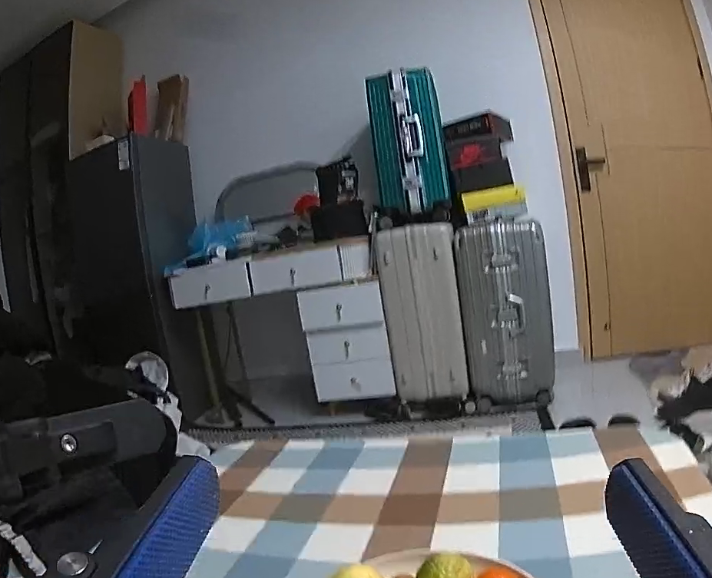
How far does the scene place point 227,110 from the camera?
2.48 metres

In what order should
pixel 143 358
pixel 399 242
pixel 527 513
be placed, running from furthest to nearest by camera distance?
pixel 399 242
pixel 143 358
pixel 527 513

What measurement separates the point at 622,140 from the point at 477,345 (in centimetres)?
129.4

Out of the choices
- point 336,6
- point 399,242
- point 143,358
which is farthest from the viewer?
point 336,6

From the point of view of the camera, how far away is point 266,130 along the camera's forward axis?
7.977ft

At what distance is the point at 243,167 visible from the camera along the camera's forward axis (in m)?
2.49

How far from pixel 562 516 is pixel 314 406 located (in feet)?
6.22

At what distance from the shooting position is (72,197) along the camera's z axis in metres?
2.18

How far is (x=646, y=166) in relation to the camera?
77.85 inches

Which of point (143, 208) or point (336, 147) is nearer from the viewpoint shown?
point (143, 208)

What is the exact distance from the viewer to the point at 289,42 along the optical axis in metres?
2.34

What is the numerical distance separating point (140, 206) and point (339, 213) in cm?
98.5

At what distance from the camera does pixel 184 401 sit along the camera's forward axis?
86.02 inches

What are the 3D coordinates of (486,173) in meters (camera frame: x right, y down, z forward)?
(0.528, -0.484, 1.861)

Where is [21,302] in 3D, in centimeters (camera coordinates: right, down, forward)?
(-215.0, 2.2, 246.4)

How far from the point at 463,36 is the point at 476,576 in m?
2.40

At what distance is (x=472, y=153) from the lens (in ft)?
6.20

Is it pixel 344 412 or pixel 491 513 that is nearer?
pixel 491 513

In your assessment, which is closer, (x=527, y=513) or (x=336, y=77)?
(x=527, y=513)

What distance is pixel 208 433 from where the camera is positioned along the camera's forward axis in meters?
2.13

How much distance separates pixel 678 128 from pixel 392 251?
1.63 meters

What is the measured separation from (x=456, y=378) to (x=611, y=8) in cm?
207.9

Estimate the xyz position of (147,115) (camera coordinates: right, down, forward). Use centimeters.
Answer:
(-122.1, -101.5, 242.0)
